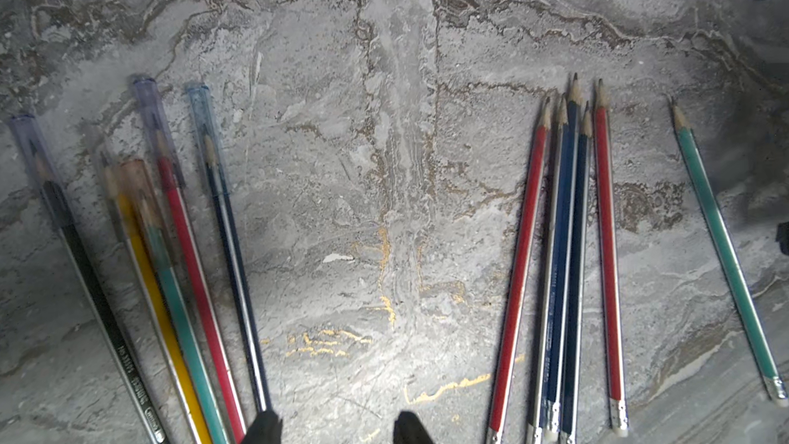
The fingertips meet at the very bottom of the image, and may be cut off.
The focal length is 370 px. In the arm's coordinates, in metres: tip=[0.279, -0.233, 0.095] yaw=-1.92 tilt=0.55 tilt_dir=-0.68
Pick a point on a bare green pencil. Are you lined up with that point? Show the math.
Bare green pencil: pixel (726, 258)
Spot straight below the gripper: (305, 348)
Error right in the picture: about 0.248 m
Error up in the picture: about 0.039 m
Picture right, in the arm's axes = (cos(yaw), sin(yaw)) = (cos(-1.92), sin(-1.92)) = (-0.342, -0.940)
Picture up, in the arm's axes = (-sin(yaw), cos(yaw)) = (0.940, -0.342)
Move = error right * picture right + error up * picture up = 0.248 * (-0.342, -0.940) + 0.039 * (0.940, -0.342) = (-0.048, -0.246) m
Target = tip + move = (0.279, -0.233) + (-0.048, -0.246) = (0.231, -0.479) m
Distance to move = sqrt((-0.048)^2 + (-0.246)^2) = 0.251 m
Lined up (within 0.02 m)? 0.251 >= 0.02, so no
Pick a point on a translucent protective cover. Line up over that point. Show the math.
Translucent protective cover: pixel (148, 111)
Spot straight below the gripper: (305, 348)
Error right in the picture: about -0.070 m
Error up in the picture: about 0.101 m
Picture right, in the arm's axes = (cos(yaw), sin(yaw)) = (cos(-1.92), sin(-1.92)) = (-0.342, -0.940)
Picture up, in the arm's axes = (-sin(yaw), cos(yaw)) = (0.940, -0.342)
Move = error right * picture right + error up * picture up = -0.070 * (-0.342, -0.940) + 0.101 * (0.940, -0.342) = (0.119, 0.031) m
Target = tip + move = (0.279, -0.233) + (0.119, 0.031) = (0.398, -0.202) m
Distance to move = sqrt(0.119^2 + 0.031^2) = 0.123 m
Already lined up (within 0.02 m)? 0.123 >= 0.02, so no
